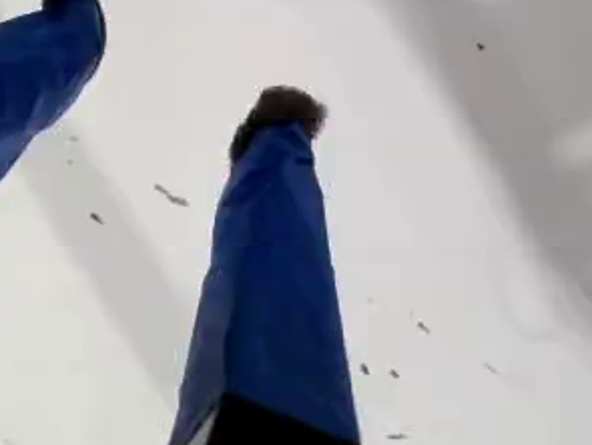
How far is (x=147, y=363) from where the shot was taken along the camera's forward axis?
33.2 centimetres

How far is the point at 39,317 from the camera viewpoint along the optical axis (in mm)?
339

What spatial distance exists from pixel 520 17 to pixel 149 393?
189 mm

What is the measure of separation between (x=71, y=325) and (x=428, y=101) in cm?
15.9

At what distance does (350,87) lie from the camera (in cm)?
24.4

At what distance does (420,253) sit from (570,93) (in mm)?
62

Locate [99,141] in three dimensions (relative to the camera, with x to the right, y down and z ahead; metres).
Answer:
(-0.057, -0.024, 0.282)

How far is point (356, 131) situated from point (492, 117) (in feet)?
0.114

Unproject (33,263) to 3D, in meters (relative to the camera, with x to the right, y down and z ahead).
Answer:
(-0.088, 0.014, 0.323)

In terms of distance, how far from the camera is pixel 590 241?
24.5 centimetres

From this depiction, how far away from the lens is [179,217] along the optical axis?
0.951ft

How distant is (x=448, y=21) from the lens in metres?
0.225

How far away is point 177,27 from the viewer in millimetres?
249

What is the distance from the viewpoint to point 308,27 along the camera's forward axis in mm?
237

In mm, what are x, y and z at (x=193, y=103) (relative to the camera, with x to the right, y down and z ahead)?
(-28, -32, 263)

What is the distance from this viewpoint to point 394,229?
264 mm

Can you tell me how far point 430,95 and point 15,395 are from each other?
21.5cm

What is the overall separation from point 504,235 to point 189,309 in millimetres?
106
